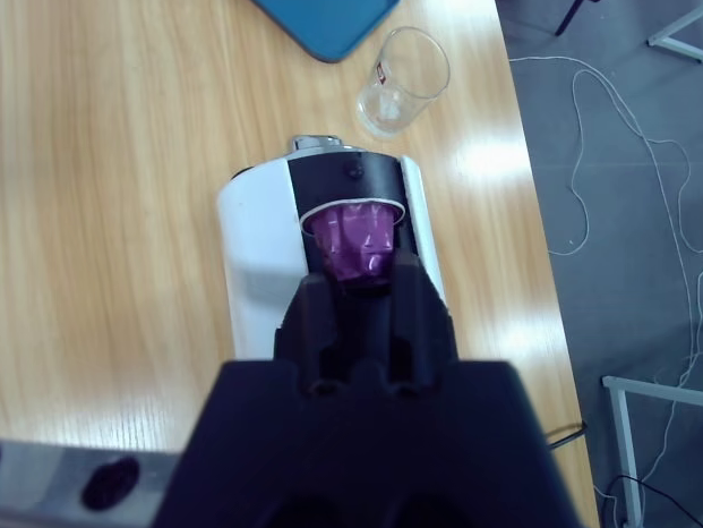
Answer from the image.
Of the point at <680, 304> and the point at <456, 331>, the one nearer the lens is the point at <456, 331>.
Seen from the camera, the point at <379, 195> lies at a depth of 13.8cm.
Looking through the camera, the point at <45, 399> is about 26.2cm away.
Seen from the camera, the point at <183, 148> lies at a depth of 32.5cm.
